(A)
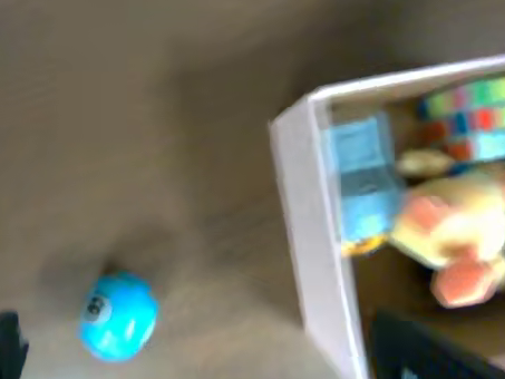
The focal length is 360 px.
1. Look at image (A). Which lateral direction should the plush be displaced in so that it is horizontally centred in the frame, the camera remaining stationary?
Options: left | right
left
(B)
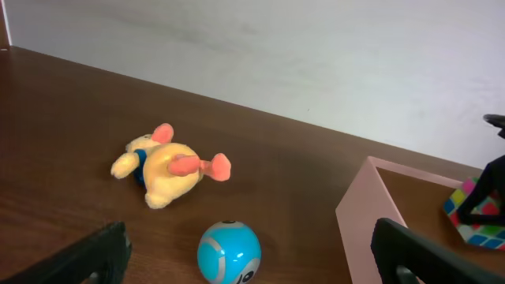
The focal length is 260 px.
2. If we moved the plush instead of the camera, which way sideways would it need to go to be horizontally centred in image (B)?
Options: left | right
right
